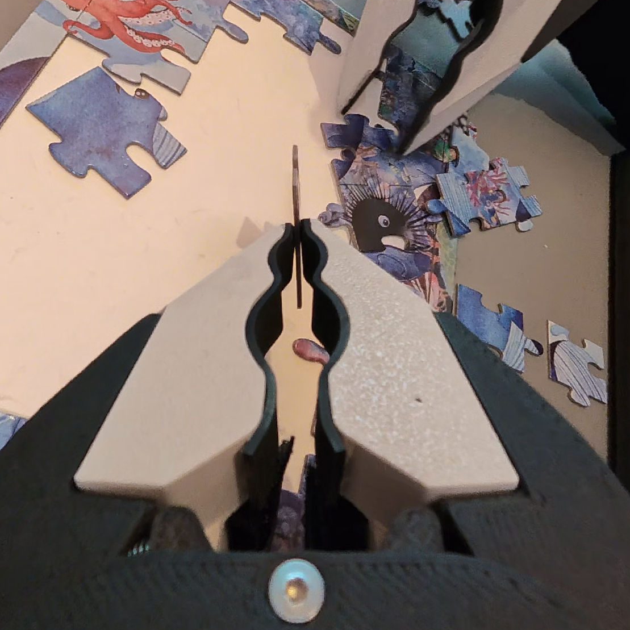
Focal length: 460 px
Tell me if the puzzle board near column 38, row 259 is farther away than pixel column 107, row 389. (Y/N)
Y
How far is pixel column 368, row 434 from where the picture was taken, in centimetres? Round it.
around 7 centimetres
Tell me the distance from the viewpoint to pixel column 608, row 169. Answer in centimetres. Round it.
around 36 centimetres
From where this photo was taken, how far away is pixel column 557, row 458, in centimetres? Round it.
around 7 centimetres
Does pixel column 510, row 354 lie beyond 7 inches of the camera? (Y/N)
Y
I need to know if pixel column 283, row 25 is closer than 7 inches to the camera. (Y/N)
N
